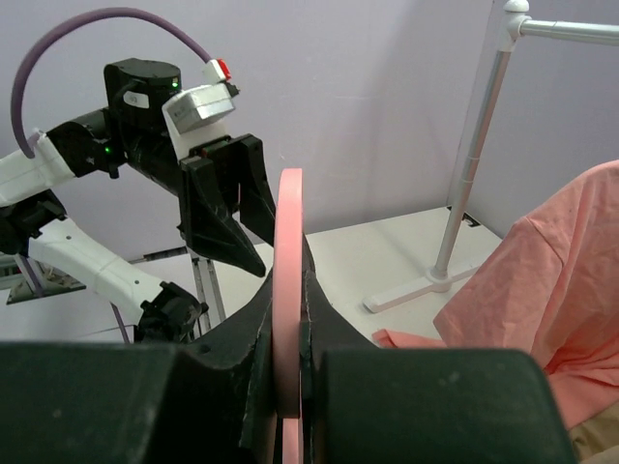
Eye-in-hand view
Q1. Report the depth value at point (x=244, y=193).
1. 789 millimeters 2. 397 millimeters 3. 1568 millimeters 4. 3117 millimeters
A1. 2.

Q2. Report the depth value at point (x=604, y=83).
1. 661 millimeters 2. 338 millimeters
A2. 1.

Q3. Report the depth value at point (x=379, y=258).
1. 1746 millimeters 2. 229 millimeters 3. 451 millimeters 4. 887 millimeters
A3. 4.

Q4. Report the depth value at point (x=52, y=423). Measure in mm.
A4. 30 millimeters

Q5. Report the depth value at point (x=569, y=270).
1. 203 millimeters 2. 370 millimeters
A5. 2.

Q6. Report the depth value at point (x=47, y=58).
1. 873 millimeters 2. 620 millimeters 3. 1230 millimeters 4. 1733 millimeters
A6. 2.

